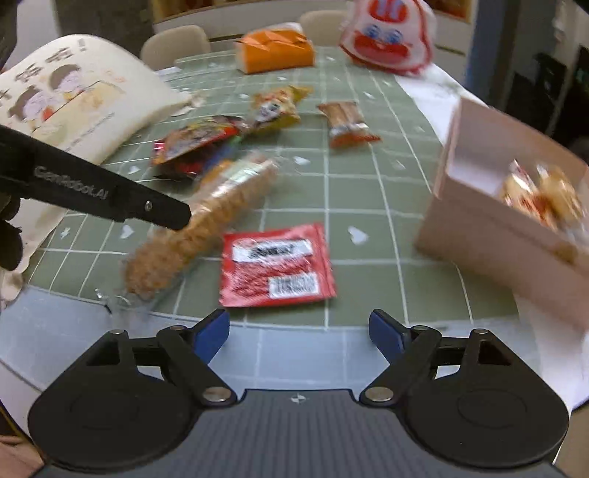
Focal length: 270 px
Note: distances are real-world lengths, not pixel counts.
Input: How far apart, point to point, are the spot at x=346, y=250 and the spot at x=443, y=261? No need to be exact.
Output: 0.07 m.
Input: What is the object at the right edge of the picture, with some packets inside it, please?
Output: An open box
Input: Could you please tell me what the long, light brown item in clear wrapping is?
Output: It appears to be a long, crunchy-looking snack bar in a clear plastic wrapper.
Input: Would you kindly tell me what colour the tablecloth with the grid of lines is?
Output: The tablecloth is mostly green with white lines.
